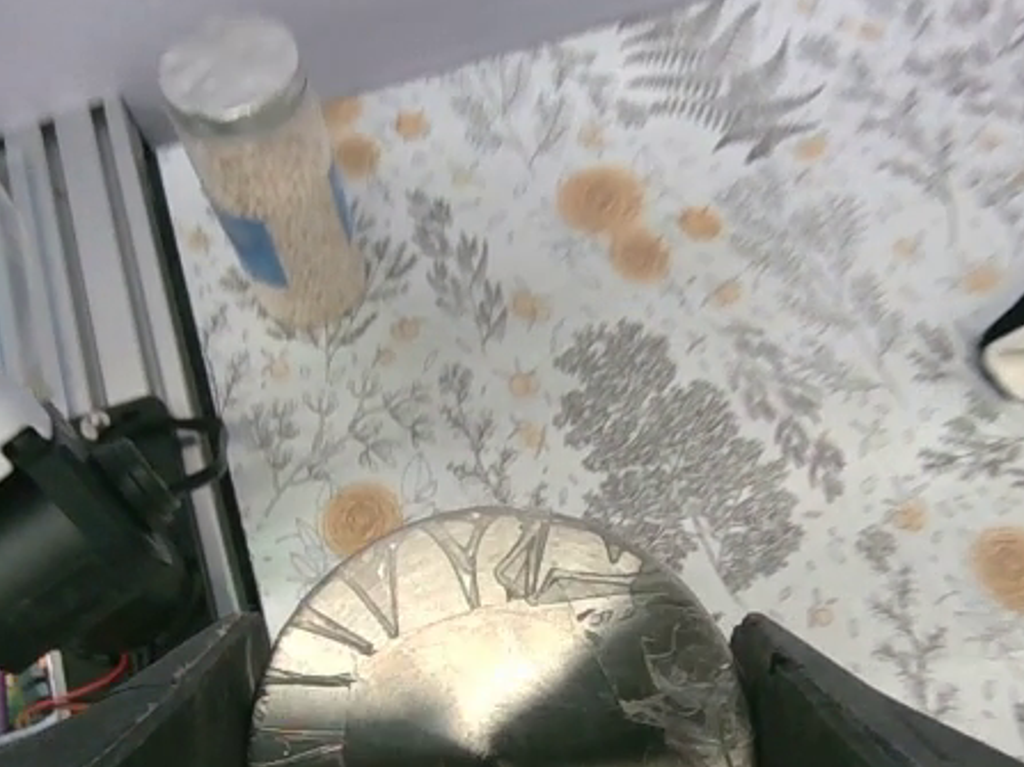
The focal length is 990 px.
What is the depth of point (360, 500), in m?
0.475
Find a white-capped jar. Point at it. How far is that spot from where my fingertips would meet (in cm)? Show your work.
Where the fingertips would meet: pixel (499, 632), depth ≈ 14.9 cm
White-capped jar: pixel (248, 120), depth ≈ 37.9 cm
Forward = object depth − fingertip depth = 37.9 − 14.9 = 23.0 cm
Right of the fingertips ≈ -9.7 cm
Down from the fingertips ≈ -16.8 cm
Straight-line distance = √(forward² + right² + down²) = √(23.0² + (-9.7)² + (-16.8)²) = 30.1 cm
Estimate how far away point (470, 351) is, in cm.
50.4
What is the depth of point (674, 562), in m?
0.458
